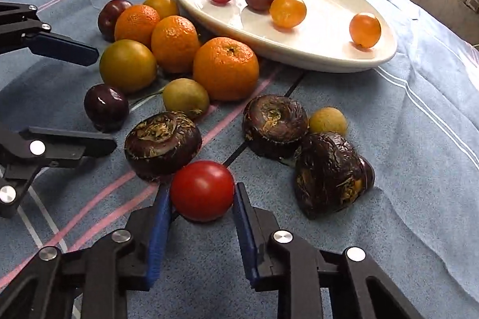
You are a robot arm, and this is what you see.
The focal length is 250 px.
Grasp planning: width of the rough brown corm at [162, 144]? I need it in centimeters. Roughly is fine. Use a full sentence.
The breadth of the rough brown corm at [162, 144] is about 4 cm.
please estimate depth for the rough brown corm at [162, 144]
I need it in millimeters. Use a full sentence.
The rough brown corm at [162, 144] sits 117 mm from the camera.
